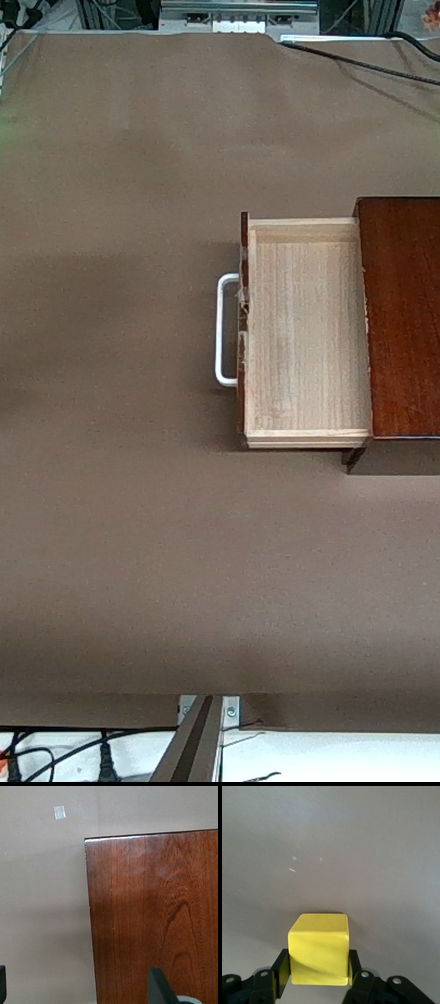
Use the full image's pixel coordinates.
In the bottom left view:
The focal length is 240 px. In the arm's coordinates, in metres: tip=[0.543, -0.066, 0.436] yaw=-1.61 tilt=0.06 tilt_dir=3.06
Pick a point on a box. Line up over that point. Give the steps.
Box: at (165, 928)
Spot straight below the gripper: (89, 879)
Error right in the picture ≈ 0.129 m
Error up in the picture ≈ -0.055 m
Picture right, in the arm's axes = (cos(yaw), sin(yaw)) = (cos(-1.61), sin(-1.61)) = (-0.039, -0.999)
Picture up, in the arm's axes = (-sin(yaw), cos(yaw)) = (0.999, -0.039)
Move = error right · picture right + error up · picture up = 0.129 · (-0.039, -0.999) + (-0.055) · (0.999, -0.039) = (-0.060, -0.127) m
Goal = tip + move = (0.543, -0.066) + (-0.060, -0.127) = (0.483, -0.193) m
Length of the move = √((-0.060)² + (-0.127)²) = 0.140 m
Lined up before moving (within 0.02 m)? 0.140 ≥ 0.02, so no
